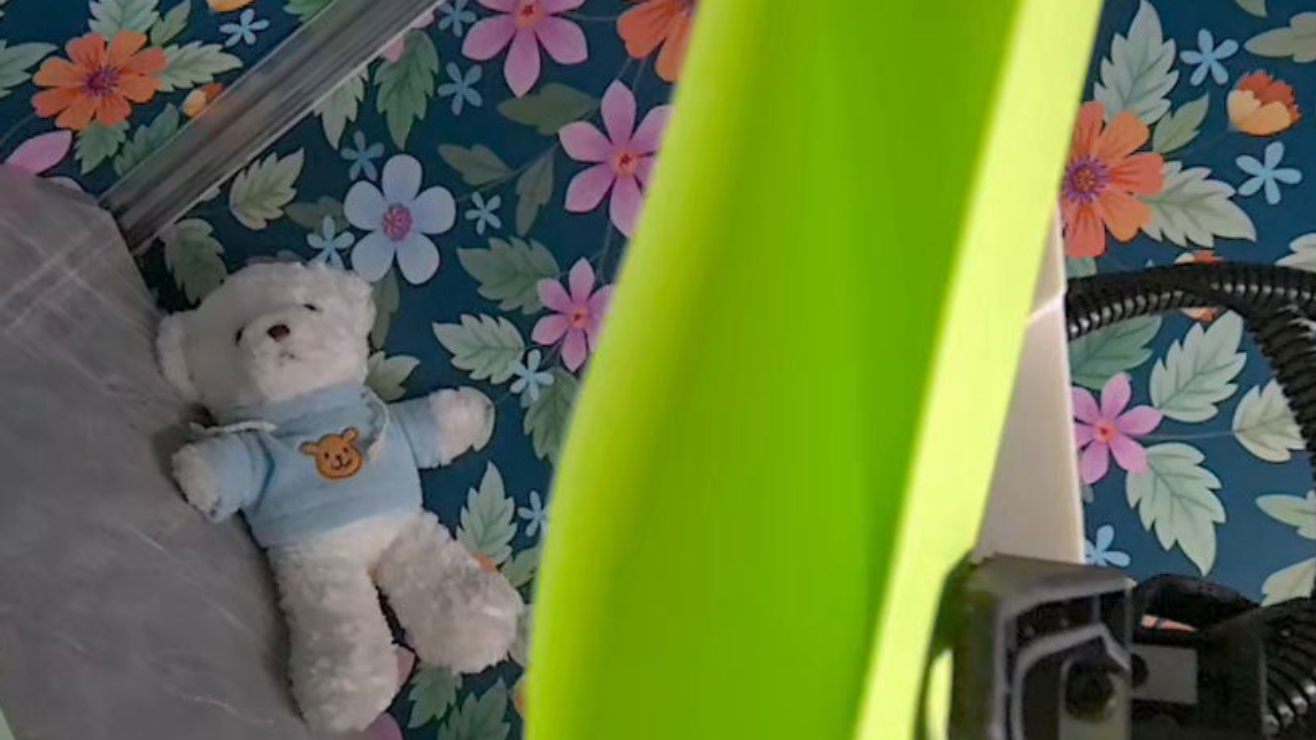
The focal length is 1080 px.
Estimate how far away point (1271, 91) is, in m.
0.646
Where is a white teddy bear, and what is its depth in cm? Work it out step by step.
Location: (316, 457)
Opposite edges: (239, 270), (460, 673)
Span in pixels = √((460 − 239)² + (673 − 270)²) = 460 px
Real span ≈ 30.3 cm
Distance from the camera = focal length × real span / span in pixels = 1080 × 30.3 / 460 = 71.1 cm
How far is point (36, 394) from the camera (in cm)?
62.6
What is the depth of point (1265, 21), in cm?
64.5
